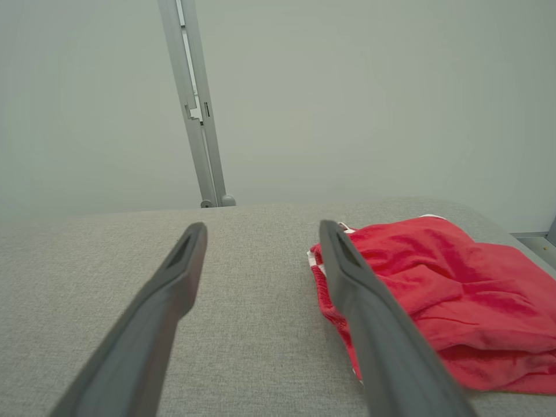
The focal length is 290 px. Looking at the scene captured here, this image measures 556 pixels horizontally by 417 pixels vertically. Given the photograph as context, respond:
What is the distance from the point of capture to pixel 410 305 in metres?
0.201

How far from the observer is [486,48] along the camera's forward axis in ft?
2.083

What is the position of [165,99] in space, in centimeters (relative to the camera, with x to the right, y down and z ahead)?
(-27.7, -27.0, 68.5)

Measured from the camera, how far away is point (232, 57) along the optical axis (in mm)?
648

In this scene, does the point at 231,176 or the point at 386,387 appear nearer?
the point at 386,387

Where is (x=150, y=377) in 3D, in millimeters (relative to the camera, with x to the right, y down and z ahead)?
(-27, 37, 60)

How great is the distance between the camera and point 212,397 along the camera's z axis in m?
0.214

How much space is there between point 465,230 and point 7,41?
103.1cm

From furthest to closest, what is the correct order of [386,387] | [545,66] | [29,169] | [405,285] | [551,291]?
[29,169], [545,66], [551,291], [405,285], [386,387]

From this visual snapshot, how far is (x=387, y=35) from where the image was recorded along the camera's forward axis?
62.7cm

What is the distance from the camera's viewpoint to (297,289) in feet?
0.994

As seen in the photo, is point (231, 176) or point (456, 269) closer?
point (456, 269)

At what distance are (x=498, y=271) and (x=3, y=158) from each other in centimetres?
113.4

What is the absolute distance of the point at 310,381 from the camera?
22.2cm

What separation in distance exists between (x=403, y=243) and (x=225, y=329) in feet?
0.572

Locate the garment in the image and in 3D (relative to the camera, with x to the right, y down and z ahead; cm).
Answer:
[461, 289], at (14.1, 6.2, 23.0)

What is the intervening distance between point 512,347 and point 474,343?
0.083 feet

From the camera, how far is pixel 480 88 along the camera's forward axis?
674 mm
